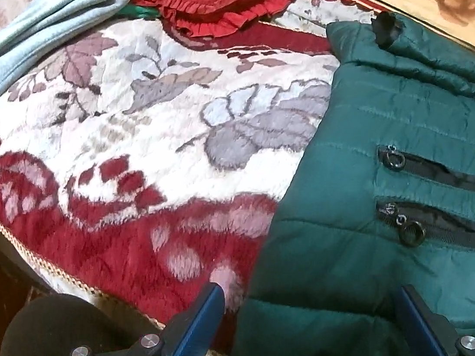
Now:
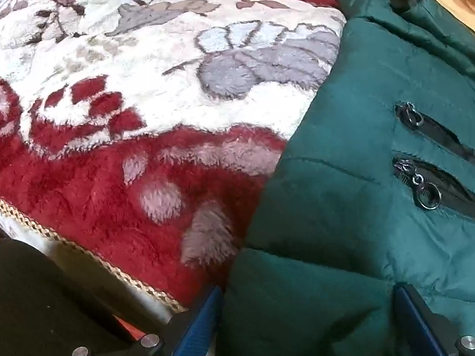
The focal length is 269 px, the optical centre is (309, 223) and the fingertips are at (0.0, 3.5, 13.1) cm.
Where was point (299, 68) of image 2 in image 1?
[290, 131]
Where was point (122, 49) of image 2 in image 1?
[139, 128]
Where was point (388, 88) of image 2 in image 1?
[371, 134]
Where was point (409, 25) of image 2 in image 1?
[396, 59]
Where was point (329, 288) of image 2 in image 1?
[322, 328]
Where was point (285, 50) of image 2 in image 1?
[279, 114]
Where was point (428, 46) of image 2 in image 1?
[418, 75]
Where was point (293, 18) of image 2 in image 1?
[288, 75]
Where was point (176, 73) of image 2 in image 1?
[187, 150]
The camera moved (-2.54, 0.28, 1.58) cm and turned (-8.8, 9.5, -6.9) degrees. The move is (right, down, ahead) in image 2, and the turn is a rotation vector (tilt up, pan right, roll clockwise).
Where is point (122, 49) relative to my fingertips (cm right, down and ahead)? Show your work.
Same point in image 1: (139, 128)
Lens distortion: too large to triangulate
Depth: about 14.2 cm
Right of the camera: about -14.9 cm
Down from the camera: about -14.0 cm
From the fingertips = (right, down, depth) - fingertips = (-14.9, -14.0, 14.2) - (0.0, 3.5, 13.1) = (-14.9, -17.5, 1.1) cm
Between the fingers? no
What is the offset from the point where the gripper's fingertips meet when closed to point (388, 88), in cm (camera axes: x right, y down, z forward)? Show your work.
Same point in image 1: (371, 134)
Lens distortion: too large to triangulate
Depth: about 13.6 cm
Right of the camera: about 4.5 cm
Down from the camera: about -7.7 cm
From the fingertips = (right, down, depth) - fingertips = (4.5, -7.7, 13.6) - (0.0, 3.5, 13.1) = (4.5, -11.2, 0.5) cm
Between the fingers? no
